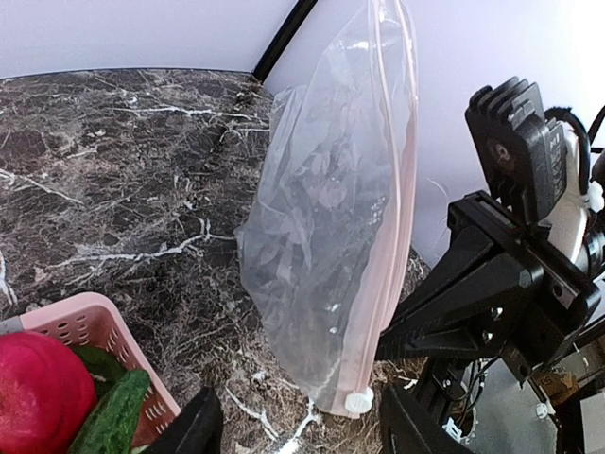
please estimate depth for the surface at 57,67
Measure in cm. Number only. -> 39.8
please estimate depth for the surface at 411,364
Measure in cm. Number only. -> 42.6
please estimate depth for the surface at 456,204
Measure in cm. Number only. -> 16.9
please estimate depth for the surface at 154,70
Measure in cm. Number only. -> 52.9
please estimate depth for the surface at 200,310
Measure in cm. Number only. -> 31.2
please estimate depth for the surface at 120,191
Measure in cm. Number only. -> 34.1
